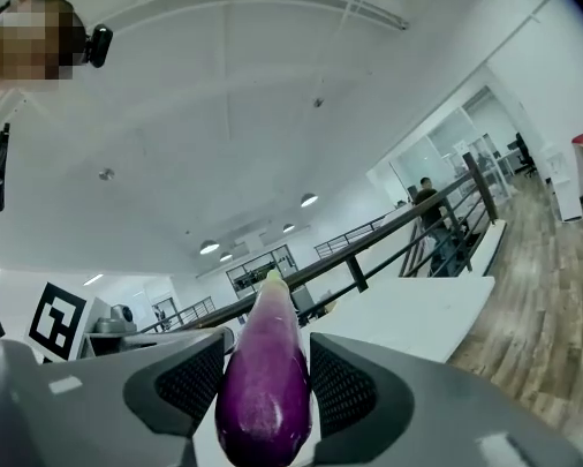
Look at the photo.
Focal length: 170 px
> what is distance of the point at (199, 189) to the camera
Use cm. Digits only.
342.0
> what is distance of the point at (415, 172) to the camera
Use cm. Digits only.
458.2
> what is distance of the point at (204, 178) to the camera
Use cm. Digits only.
323.8
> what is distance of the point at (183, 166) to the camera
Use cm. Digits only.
269.3
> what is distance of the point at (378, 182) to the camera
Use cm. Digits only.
441.7
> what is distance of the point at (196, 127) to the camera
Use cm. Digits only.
223.0
